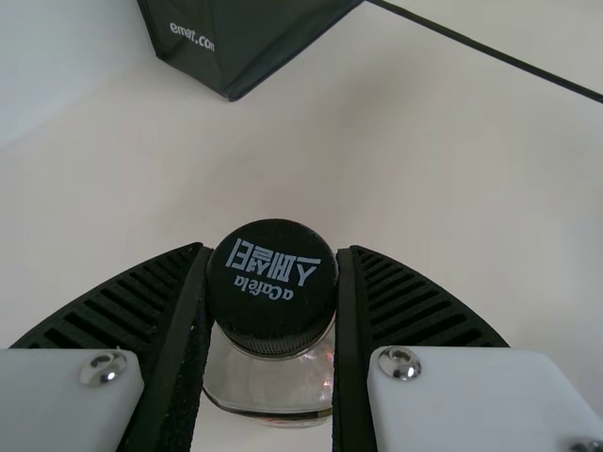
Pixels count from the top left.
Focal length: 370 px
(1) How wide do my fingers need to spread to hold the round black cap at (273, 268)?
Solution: 0.037 m
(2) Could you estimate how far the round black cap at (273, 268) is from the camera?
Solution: 0.110 m
